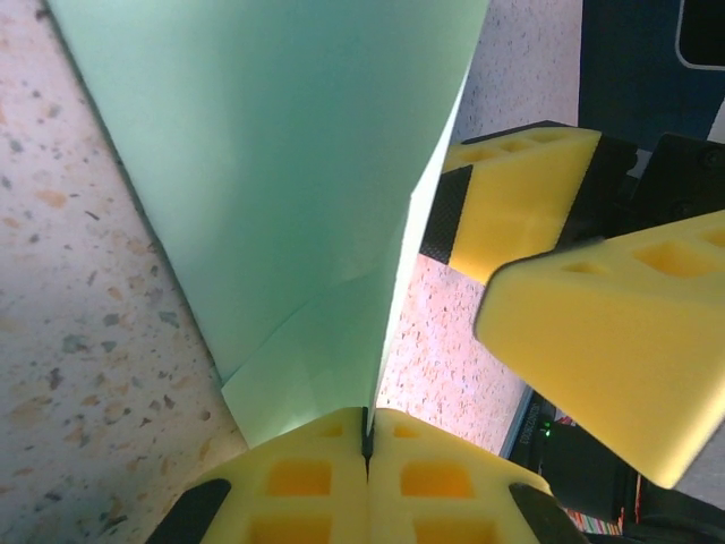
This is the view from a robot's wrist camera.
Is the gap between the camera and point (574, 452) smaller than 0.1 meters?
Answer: No
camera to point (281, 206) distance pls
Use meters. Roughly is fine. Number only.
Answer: 0.07
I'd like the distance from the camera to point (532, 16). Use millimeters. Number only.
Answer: 267
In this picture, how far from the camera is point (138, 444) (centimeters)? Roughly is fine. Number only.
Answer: 7
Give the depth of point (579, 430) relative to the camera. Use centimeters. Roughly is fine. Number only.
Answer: 34
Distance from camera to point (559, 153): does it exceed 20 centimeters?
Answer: No
